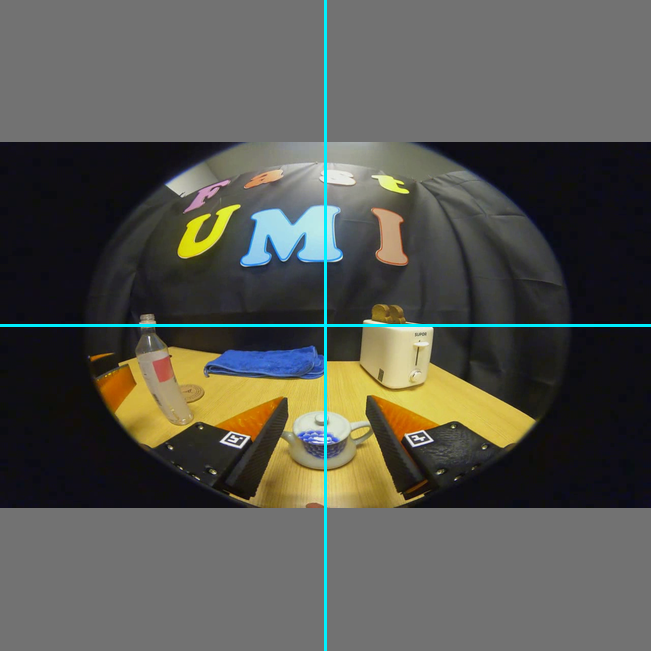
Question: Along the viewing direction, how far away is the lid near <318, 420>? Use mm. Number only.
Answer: 129

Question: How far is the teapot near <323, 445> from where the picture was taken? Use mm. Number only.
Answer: 110

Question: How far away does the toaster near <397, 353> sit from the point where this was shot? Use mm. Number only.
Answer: 312

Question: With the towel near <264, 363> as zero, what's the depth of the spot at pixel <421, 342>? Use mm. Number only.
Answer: -120

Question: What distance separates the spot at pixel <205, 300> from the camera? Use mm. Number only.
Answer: 472

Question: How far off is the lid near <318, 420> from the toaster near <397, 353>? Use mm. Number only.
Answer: 242

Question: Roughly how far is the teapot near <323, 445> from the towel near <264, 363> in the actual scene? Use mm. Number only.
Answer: 351

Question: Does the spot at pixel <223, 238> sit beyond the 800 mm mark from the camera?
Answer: No

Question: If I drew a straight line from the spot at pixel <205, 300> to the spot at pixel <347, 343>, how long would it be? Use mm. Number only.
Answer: 553

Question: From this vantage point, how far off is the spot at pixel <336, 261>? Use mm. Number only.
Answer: 493

